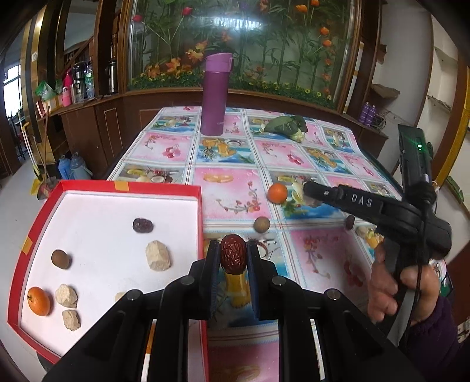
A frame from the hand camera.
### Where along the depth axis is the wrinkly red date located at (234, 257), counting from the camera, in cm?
11.3cm

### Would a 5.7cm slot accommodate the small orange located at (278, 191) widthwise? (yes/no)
yes

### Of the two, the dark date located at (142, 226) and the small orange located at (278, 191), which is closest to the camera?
the dark date

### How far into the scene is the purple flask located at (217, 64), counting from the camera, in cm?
33.2cm

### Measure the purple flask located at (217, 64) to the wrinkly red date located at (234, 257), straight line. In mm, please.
412mm

